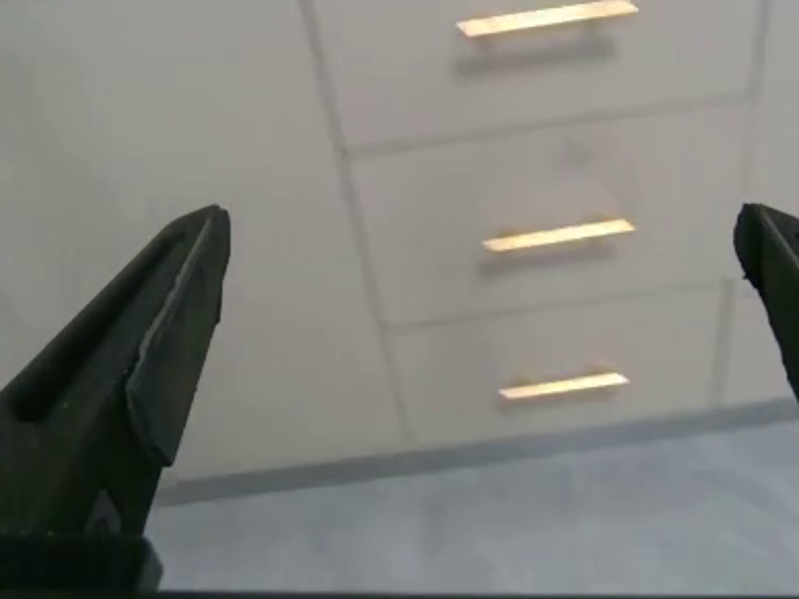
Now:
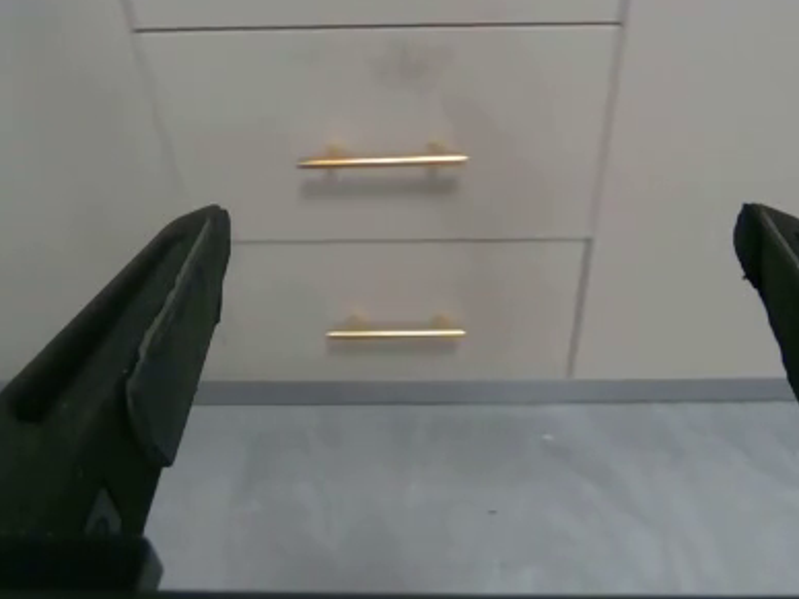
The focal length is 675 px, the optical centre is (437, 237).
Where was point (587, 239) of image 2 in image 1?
[728, 281]
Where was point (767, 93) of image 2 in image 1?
out of view
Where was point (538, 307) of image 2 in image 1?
[685, 346]
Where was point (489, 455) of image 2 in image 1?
[660, 488]
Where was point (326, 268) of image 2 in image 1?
[497, 337]
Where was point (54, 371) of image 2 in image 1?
on the gripper
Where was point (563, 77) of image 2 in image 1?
[704, 145]
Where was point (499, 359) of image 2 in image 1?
[648, 398]
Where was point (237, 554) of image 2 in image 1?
out of view
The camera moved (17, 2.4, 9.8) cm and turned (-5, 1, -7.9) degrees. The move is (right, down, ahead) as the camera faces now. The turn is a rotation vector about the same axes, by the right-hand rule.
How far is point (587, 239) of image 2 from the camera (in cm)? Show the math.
Same point in image 1: (728, 281)
Lens distortion: small
Without the rotation = (728, 281) rotated by (5, -1, 7.9) degrees = (708, 260)
Shift in x = 708 - 587 = 121 px
Pixels from centre = 708 - 437 = 271 px
Depth = (focal length × move right - pixels from centre × move ahead) / shift = (675 × 17 - 271 × 9.8) / 121 = (11475 - 2655.8) / 121 = 8819.2 / 121 = 72.9 cm
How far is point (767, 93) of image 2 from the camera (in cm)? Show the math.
Same point in image 1: out of view, so can't triangulate
Depth by eye ≈ 61.1 cm
